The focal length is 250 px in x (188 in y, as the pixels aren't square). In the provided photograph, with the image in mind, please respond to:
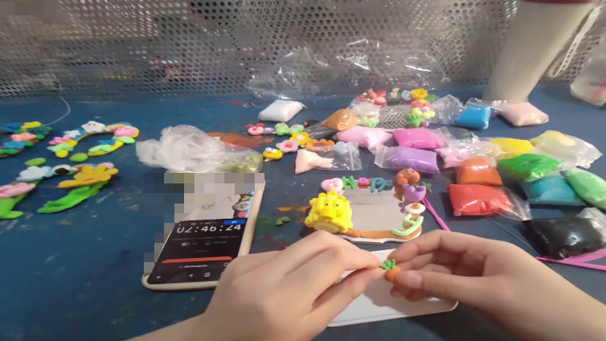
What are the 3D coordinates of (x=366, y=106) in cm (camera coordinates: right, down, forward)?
(9.9, -12.9, 40.5)

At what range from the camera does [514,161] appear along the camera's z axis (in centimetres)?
24.0

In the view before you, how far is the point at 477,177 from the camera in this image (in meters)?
0.248

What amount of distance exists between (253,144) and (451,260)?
332mm

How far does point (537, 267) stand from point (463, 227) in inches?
4.46

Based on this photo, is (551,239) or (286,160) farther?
(286,160)

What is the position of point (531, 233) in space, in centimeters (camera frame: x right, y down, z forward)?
(20.7, 7.3, 18.8)

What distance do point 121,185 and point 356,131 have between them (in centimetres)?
30.7

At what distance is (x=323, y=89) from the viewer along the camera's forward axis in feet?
1.689

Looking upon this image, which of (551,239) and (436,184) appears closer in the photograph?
(551,239)

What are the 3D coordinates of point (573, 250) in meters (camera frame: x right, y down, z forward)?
(0.221, 0.084, 0.160)

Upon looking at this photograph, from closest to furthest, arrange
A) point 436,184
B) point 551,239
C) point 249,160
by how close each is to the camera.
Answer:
point 551,239
point 436,184
point 249,160

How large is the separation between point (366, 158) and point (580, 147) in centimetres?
26.8

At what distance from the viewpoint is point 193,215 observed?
0.904 ft

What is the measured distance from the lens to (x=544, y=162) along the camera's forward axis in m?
0.216

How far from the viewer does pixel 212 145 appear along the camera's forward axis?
1.169ft

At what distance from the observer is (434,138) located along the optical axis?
33.0 cm

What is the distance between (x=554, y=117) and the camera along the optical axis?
14.51 inches

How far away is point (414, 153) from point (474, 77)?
1.164ft

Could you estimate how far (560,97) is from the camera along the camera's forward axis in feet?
1.341

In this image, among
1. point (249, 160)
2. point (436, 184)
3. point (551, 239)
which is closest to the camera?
point (551, 239)

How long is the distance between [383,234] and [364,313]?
0.087 metres
